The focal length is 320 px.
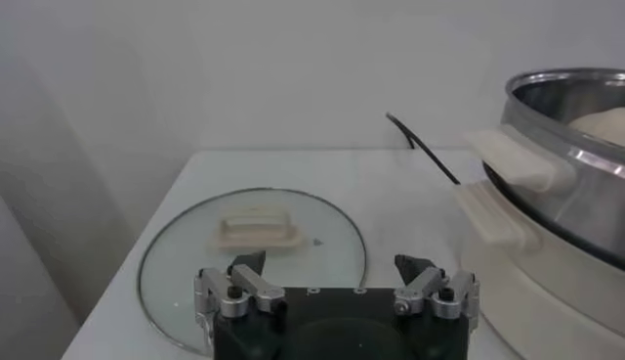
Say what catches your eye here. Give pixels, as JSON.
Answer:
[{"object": "round glass lid", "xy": [195, 249]}]

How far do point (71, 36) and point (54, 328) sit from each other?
55.5 cm

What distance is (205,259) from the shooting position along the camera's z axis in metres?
0.39

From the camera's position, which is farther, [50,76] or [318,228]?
[50,76]

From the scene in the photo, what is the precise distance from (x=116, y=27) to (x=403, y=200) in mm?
544

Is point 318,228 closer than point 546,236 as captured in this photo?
No

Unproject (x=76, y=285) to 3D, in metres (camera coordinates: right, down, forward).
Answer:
(-0.612, 0.266, 0.819)

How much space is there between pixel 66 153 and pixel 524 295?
0.77 meters

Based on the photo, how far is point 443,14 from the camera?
1.742ft

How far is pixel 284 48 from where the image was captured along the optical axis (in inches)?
21.67

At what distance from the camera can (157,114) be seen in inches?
23.59

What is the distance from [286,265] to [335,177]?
219mm

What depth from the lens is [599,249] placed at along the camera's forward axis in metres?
0.21

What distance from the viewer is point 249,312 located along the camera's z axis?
14.7cm

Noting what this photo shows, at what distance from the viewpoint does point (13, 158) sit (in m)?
0.62

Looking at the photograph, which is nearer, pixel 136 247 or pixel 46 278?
pixel 136 247

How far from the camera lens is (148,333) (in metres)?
0.32

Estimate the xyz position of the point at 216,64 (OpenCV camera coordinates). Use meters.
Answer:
(-0.171, -0.204, 0.559)
